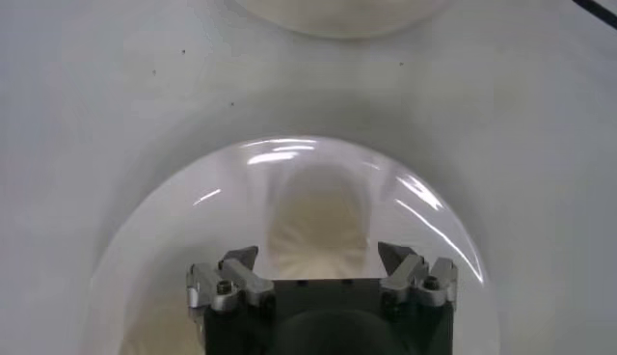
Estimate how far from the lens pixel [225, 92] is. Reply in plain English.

Pixel [225, 92] sits 10.7 inches from the camera.

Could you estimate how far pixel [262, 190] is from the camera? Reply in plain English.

The distance between the lens and pixel [262, 190] is 10.2 inches.

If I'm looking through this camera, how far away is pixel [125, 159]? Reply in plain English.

Pixel [125, 159] has a depth from the camera of 10.3 inches.

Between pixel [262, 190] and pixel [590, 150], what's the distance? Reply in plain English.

In the real scene, pixel [262, 190] and pixel [590, 150] are separated by 12.1 inches, point to point.

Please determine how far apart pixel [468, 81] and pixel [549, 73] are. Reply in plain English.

The straight-line distance between pixel [468, 81] and pixel [549, 73] is 3.3 inches.

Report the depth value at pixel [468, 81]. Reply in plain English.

Along the camera's viewing axis, pixel [468, 81] is 11.4 inches out.

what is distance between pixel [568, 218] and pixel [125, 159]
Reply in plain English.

The actual distance between pixel [568, 218] and pixel [125, 159] is close to 15.6 inches.

